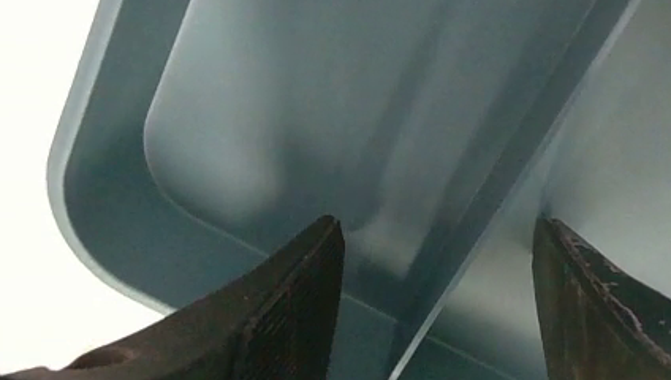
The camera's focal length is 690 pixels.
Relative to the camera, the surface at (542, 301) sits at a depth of 5.2 inches.
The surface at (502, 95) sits 5.3 inches from the camera.
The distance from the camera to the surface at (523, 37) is 5.1 inches.
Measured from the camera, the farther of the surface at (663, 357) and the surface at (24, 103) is the surface at (24, 103).
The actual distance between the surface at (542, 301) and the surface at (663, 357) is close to 2.5 inches.
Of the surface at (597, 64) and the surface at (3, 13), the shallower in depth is the surface at (597, 64).
